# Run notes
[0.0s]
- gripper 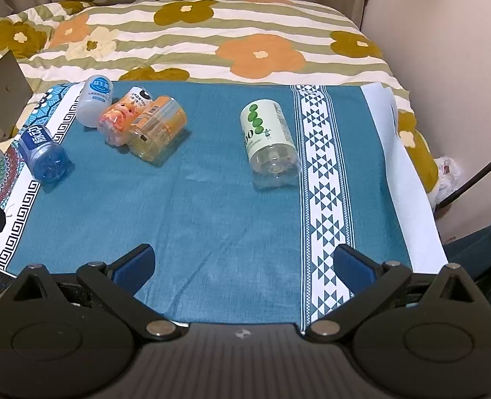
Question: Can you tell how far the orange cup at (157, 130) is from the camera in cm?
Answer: 35.0 cm.

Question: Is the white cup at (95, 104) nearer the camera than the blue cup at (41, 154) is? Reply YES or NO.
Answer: NO

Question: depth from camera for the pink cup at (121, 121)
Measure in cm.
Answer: Around 35.5 cm.

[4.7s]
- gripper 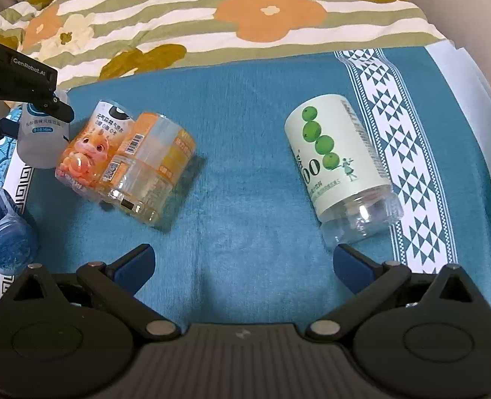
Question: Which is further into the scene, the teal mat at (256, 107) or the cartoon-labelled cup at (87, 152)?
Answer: That's the teal mat.

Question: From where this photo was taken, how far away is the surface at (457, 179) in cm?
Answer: That's 22.9 cm.

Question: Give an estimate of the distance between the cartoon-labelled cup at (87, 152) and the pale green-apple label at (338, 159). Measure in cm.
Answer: About 20.2 cm apart.

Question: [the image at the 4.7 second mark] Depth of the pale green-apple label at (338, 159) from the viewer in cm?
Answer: It's 18.3 cm away.

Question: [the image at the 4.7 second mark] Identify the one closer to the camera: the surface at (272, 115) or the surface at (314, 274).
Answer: Should be the surface at (314, 274).

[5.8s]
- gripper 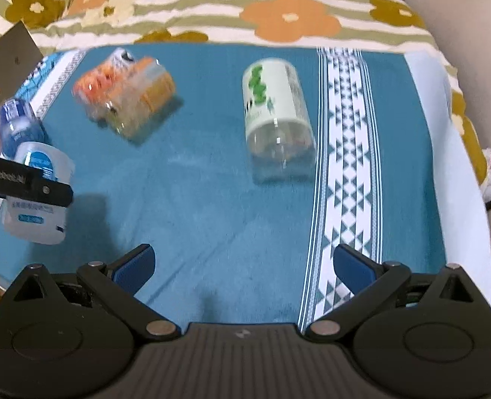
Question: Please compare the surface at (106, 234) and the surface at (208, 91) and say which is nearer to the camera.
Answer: The surface at (106, 234) is closest.

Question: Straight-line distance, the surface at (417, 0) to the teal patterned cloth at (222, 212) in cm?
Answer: They're about 130.9 cm apart.

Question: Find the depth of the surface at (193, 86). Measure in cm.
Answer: The camera is 33.1 cm from the surface at (193, 86).

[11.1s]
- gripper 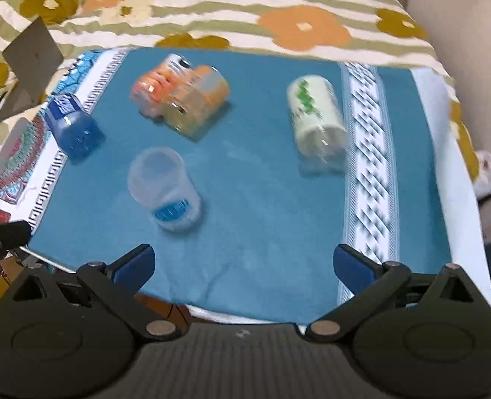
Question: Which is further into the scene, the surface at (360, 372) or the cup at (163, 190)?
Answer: Farther: the cup at (163, 190)

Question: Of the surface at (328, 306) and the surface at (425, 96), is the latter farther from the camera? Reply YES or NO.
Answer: YES

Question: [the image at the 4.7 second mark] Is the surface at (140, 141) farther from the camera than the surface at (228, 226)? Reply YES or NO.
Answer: NO

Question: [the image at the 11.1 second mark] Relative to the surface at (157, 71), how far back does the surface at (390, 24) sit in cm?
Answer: Roughly 41.4 cm farther from the camera.

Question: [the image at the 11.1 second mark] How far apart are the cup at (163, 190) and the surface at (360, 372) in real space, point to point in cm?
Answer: Estimated: 24.1 cm.

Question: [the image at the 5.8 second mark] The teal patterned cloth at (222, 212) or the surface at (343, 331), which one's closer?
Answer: The surface at (343, 331) sits closer.

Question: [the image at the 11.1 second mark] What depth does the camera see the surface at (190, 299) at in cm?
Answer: The camera is 27.9 cm from the surface at (190, 299).

